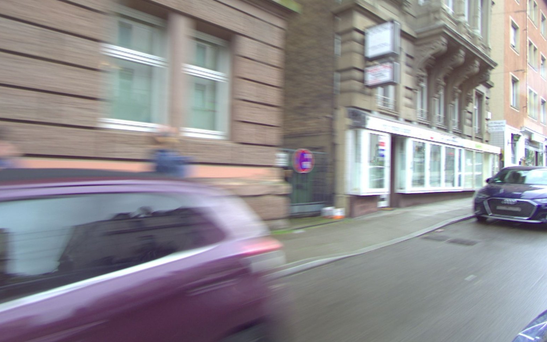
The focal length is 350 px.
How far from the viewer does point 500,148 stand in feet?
56.6

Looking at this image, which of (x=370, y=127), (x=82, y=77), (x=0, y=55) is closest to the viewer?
(x=0, y=55)

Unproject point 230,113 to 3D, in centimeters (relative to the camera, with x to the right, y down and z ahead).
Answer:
(-83, -107, 668)

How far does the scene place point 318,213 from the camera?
9.90 metres

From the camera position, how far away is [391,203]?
11.1m

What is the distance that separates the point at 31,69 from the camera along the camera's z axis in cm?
412

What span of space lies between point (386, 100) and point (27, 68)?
9347mm

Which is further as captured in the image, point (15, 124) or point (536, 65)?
point (536, 65)

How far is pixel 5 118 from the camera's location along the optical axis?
3.98 meters

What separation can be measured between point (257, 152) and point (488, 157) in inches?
580

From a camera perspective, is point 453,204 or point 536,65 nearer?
point 453,204

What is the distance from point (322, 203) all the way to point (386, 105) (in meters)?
3.76

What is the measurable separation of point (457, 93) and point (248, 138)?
424 inches

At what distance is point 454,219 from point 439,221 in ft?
2.03

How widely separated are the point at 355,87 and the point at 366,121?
101 centimetres

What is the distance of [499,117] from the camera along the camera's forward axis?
2012 centimetres

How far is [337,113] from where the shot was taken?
9.62m

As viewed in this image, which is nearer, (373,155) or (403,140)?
(373,155)

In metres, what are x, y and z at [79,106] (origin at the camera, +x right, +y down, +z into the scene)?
(-2.63, -0.84, 4.54)

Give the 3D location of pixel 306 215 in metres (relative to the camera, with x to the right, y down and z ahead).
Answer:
(0.87, 1.14, 9.43)

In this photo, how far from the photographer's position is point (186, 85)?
5.95 m

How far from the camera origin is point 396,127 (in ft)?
33.0

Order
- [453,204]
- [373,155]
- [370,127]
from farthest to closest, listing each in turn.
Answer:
1. [453,204]
2. [373,155]
3. [370,127]
